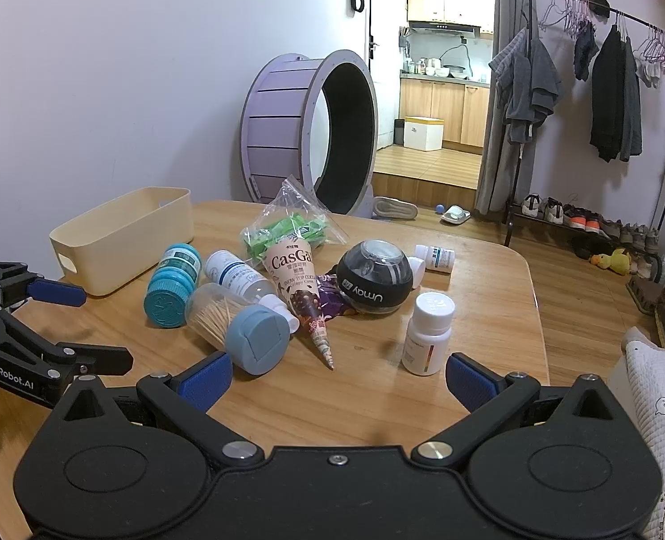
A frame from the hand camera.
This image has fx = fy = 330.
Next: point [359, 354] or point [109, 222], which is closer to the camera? point [359, 354]
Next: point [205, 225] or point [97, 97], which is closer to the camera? point [205, 225]
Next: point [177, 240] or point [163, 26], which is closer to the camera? point [177, 240]
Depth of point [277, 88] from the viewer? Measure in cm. ~111.0 centimeters
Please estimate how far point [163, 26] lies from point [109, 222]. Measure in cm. ~85.3 centimeters
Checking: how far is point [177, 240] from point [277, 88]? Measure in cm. ~94.2 centimeters
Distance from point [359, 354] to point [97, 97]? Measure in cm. ~101.2 centimeters
